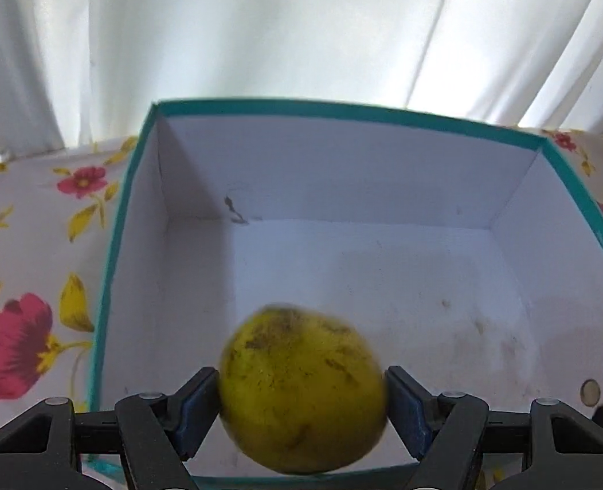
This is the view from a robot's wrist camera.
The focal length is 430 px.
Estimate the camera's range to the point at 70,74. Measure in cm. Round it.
31 centimeters or so.
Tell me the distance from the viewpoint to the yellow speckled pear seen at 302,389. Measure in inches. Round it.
Approximately 4 inches.
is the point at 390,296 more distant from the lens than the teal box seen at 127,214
Yes
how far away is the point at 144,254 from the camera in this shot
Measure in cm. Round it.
It's about 23 centimeters away.
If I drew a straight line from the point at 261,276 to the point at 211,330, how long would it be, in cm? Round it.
The distance is about 5 centimeters.
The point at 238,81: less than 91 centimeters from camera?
Yes
